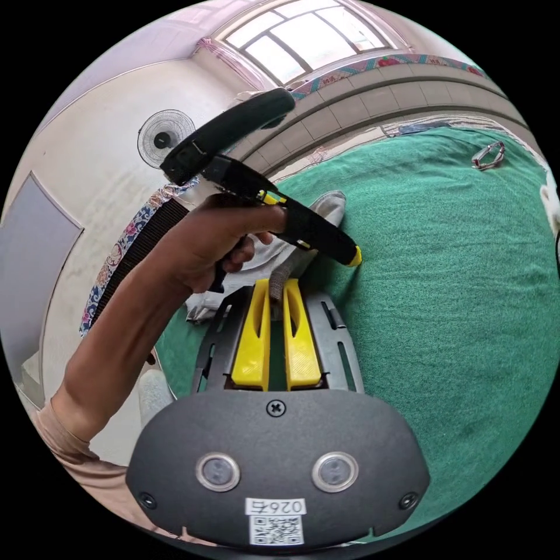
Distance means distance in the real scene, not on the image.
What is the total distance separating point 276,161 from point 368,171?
4.444 feet

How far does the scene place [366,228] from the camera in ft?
0.786

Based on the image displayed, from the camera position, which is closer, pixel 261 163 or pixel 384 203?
pixel 384 203

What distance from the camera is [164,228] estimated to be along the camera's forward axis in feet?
3.992

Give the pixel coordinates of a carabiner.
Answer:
[488, 155]

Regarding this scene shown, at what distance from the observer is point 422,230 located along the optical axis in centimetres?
17.4

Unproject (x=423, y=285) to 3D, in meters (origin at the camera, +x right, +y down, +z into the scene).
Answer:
(0.164, 0.002, 0.149)

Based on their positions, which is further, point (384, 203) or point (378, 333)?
point (384, 203)

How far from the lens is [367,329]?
17.0 cm

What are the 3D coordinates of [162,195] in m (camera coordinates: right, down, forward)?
(-1.118, -0.824, 1.155)

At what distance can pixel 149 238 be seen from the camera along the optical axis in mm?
1115

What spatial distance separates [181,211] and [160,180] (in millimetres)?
468

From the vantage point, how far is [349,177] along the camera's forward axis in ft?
1.121

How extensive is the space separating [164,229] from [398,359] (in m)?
1.700

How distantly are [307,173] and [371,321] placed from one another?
51.3 centimetres

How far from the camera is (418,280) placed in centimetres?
15.6

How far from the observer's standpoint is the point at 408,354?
0.423ft

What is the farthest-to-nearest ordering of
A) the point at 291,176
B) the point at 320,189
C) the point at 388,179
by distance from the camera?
the point at 291,176 > the point at 320,189 > the point at 388,179
